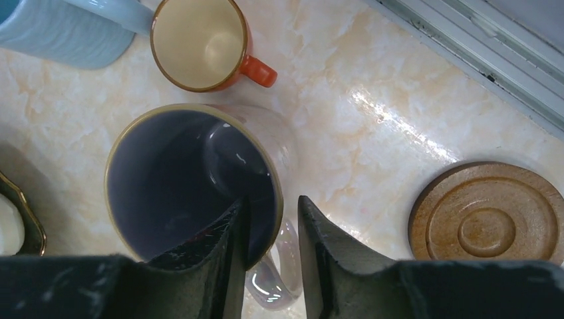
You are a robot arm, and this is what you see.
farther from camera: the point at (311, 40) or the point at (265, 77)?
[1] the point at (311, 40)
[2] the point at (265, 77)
1
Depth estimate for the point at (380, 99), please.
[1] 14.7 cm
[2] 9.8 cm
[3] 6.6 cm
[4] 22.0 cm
4
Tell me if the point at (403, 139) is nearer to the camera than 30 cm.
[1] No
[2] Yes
2
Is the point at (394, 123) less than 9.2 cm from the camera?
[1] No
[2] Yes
1
